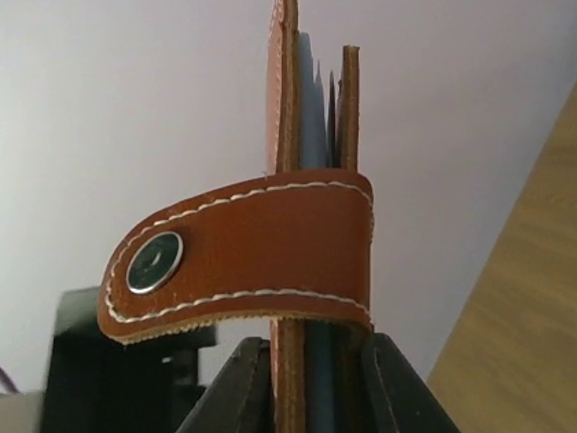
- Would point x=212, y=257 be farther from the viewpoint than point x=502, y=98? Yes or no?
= no
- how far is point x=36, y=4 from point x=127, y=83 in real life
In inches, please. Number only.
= 5.1
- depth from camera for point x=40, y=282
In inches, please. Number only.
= 26.0
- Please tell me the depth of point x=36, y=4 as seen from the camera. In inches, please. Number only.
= 23.8
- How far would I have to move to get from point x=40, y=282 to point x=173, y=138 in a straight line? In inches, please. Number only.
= 9.2
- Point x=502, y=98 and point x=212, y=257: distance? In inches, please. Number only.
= 28.6
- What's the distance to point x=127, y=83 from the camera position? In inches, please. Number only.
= 25.0
